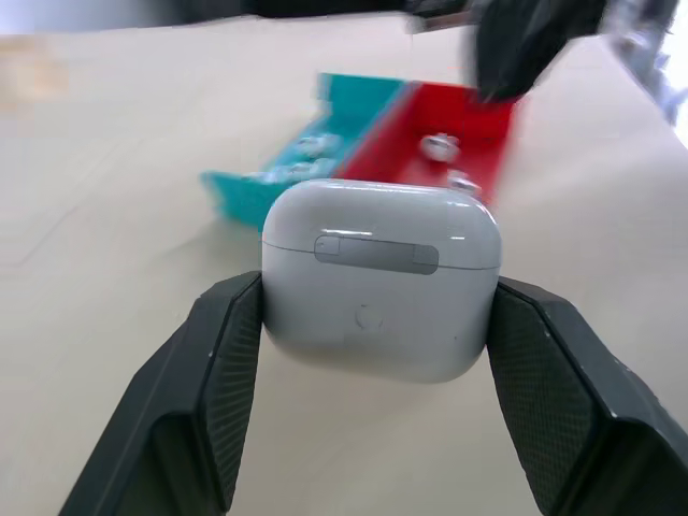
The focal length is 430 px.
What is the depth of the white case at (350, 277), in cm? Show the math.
True size: about 5.0 cm
Endpoints: (263, 270), (493, 290)
Apparent size = sqrt((493 - 263)^2 + (290 - 270)^2) = 231 px
Depth = focal length * true size / apparent size = 430 * 5.0 / 231 = 9.3 cm
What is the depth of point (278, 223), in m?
0.09
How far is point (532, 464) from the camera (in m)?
0.07
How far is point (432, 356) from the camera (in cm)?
9.1
